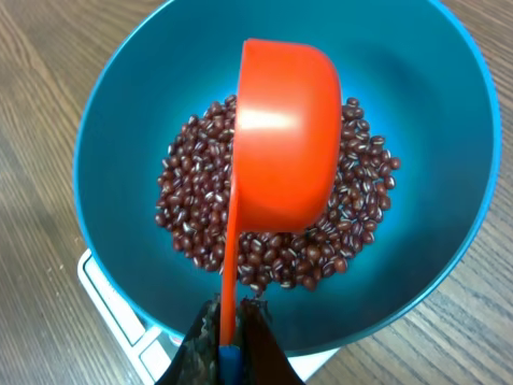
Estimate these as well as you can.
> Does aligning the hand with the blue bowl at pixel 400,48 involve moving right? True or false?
true
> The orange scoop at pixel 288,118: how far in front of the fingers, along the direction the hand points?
approx. 24 millimeters
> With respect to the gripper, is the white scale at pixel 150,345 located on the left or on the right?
left
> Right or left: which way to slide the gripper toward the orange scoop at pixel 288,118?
right
